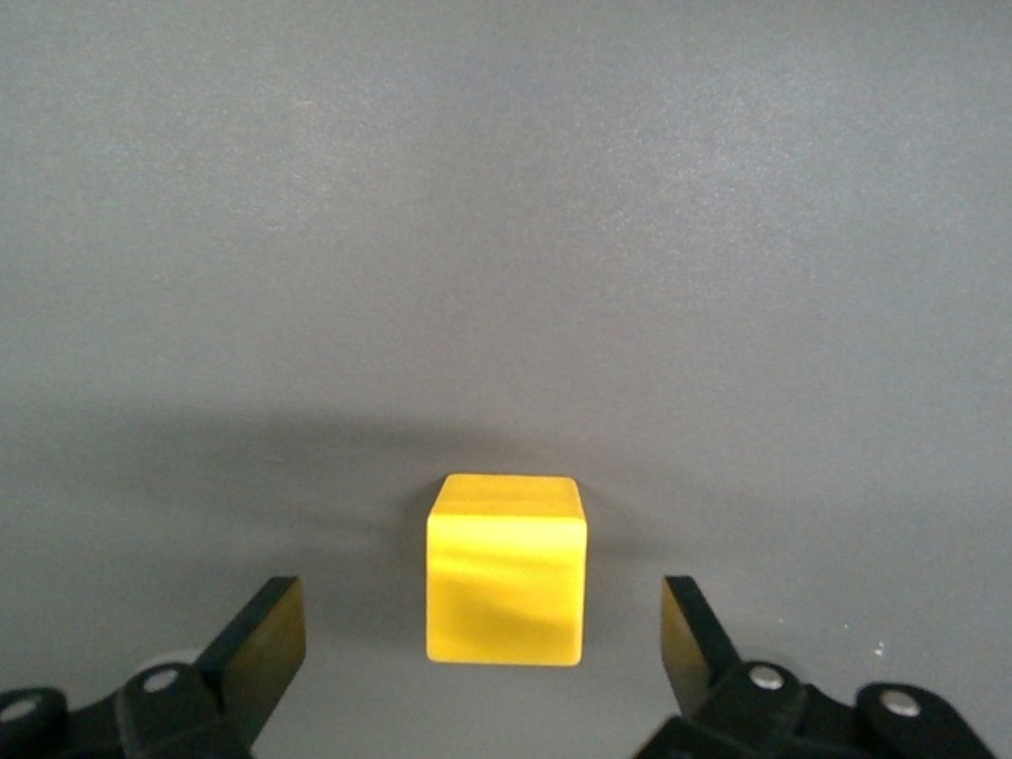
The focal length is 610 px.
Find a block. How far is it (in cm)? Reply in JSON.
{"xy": [506, 568], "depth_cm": 19.2}
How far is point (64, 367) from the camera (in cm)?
23.6
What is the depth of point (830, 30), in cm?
22.0
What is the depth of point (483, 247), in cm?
22.9
